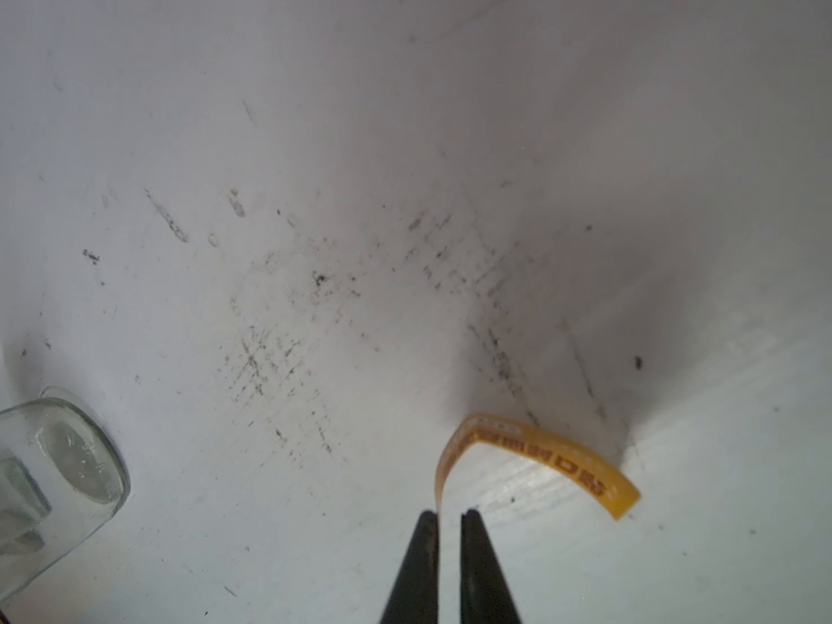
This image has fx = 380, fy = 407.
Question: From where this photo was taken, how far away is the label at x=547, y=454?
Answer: 102 millimeters

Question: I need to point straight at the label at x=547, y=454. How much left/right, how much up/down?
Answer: 25 millimeters to the right and 11 millimeters up

